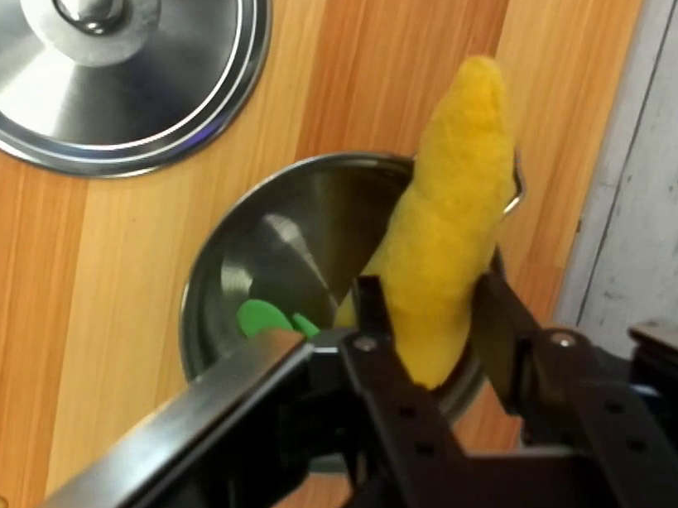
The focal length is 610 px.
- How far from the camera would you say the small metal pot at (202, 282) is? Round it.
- 20 cm.
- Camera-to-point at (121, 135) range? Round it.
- 19 cm.
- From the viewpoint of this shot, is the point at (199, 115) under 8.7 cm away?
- No.
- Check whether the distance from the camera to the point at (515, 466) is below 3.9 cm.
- No.
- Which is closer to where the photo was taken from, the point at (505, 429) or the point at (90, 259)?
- The point at (505, 429).
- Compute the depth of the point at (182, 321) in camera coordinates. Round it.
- 20 cm.
